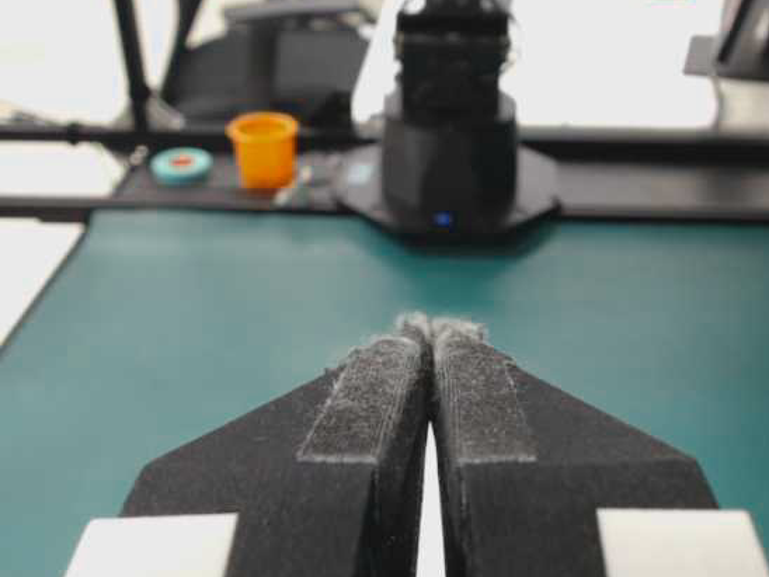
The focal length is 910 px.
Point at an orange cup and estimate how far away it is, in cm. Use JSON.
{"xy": [263, 148], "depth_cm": 80.1}
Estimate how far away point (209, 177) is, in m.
0.851
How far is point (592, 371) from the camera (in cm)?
62.0
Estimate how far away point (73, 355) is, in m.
0.623
